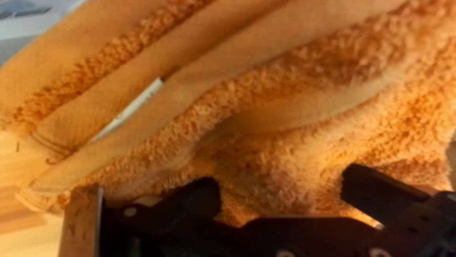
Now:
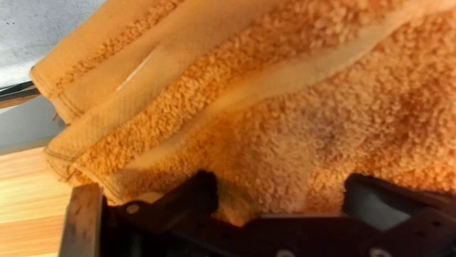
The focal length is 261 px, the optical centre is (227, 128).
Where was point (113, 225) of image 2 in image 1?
on the gripper
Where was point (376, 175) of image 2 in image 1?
moved
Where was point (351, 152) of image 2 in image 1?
moved
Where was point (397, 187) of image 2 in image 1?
on the gripper
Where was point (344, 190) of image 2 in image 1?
moved
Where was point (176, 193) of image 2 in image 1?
on the gripper
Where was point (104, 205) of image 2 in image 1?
on the gripper
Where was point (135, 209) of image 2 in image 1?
on the gripper
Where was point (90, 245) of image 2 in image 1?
on the gripper
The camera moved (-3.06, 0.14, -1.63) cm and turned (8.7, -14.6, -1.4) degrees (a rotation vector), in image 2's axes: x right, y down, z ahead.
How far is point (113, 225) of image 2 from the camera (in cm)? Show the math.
Match in image 1: it moves with the camera, so can't triangulate
Depth ~ 8.9 cm
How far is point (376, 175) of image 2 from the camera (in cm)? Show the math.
Match in image 1: it moved, so can't triangulate
Depth ~ 11.0 cm
